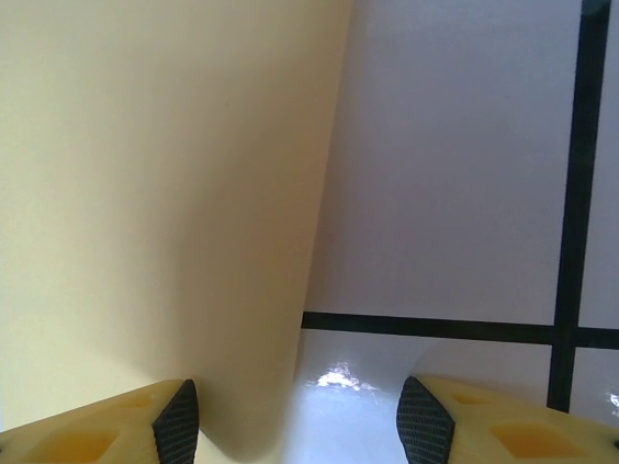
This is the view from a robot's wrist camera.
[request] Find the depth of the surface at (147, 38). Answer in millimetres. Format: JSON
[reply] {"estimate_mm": 89}
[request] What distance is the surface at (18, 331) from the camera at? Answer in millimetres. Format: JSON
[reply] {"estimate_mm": 119}
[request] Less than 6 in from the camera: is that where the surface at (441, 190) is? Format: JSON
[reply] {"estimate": true}
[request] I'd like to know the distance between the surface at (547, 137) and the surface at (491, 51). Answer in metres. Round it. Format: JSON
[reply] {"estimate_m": 0.02}
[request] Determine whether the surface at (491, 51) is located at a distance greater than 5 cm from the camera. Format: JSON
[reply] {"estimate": true}
